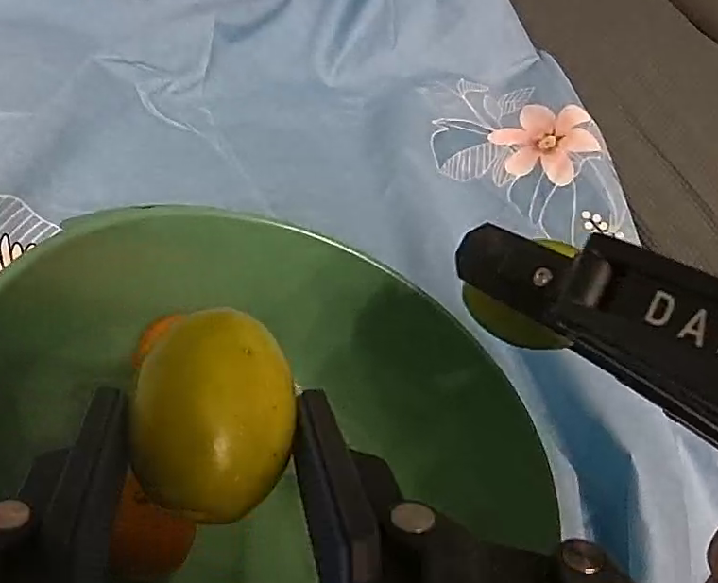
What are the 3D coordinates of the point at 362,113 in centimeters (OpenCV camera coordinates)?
(0.7, -16.9, 54.1)

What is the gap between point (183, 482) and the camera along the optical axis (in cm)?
9.9

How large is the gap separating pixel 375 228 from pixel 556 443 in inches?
7.81

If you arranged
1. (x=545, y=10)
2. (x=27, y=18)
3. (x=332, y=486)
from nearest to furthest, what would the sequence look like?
(x=332, y=486), (x=27, y=18), (x=545, y=10)

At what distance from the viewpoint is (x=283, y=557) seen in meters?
0.213

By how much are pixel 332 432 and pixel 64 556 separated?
53mm

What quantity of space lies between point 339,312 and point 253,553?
10.9 cm

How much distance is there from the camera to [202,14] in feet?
1.410

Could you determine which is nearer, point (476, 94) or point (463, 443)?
point (463, 443)

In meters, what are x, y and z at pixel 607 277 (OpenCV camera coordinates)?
(0.046, -0.002, 0.099)

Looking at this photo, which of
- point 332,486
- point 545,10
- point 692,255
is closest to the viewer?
point 332,486

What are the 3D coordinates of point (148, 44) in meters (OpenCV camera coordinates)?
(-0.149, -0.184, 0.382)

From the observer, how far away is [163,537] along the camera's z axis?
0.542ft

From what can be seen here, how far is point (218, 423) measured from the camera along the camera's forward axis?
0.327ft

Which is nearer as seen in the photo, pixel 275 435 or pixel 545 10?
pixel 275 435

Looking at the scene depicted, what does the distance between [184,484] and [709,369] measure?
9.1 centimetres

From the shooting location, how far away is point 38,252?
164 millimetres

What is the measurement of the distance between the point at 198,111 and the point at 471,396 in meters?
0.301

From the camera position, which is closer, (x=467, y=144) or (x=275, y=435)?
(x=275, y=435)

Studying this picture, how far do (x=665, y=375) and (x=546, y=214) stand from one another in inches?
17.62

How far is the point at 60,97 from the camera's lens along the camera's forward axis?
301 mm

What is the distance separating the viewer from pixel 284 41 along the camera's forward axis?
0.512 meters

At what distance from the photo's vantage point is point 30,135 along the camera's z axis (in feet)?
0.875
